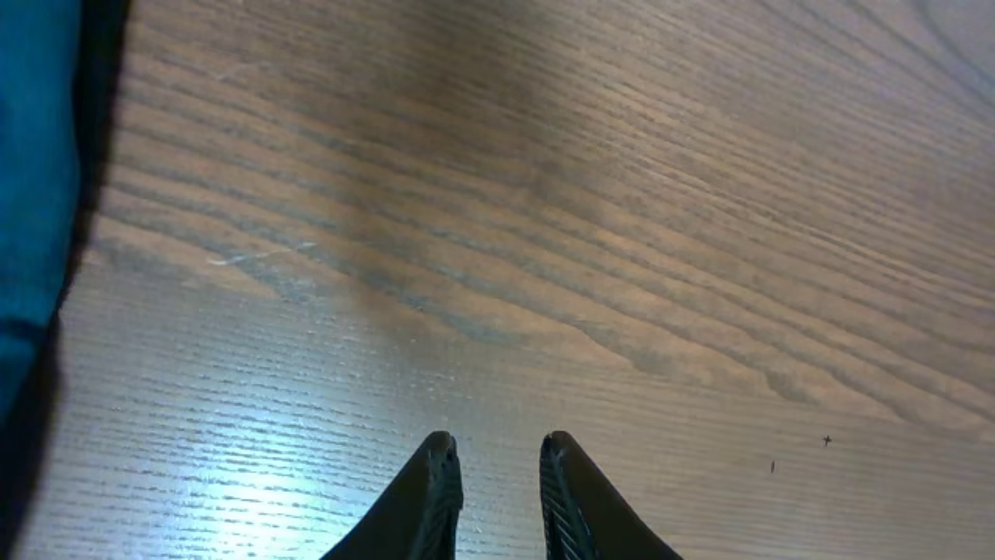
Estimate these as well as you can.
Operator: Distance of the dark fabric located at 47,36 from the gripper fingertips?
Robot: 0.185 m
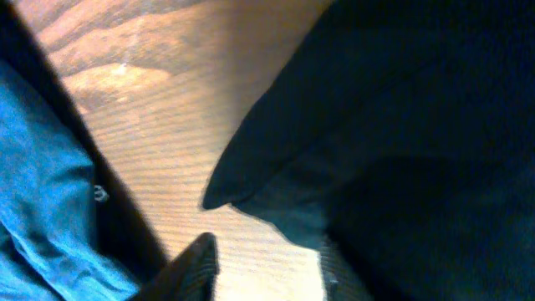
Operator: Distance of the dark fabric located at 378,154 from the gripper fingertips?
Robot: 0.050 m
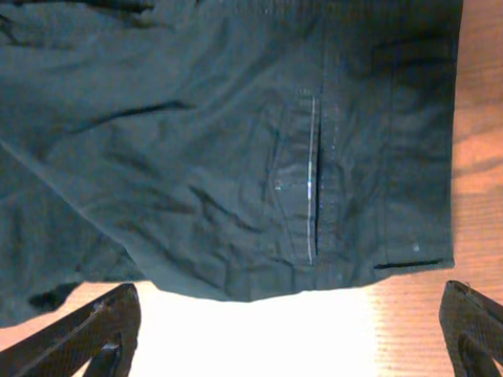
Operator: Distance of the dark fabric located at 228,125 from the gripper fingertips?
Robot: 0.177 m
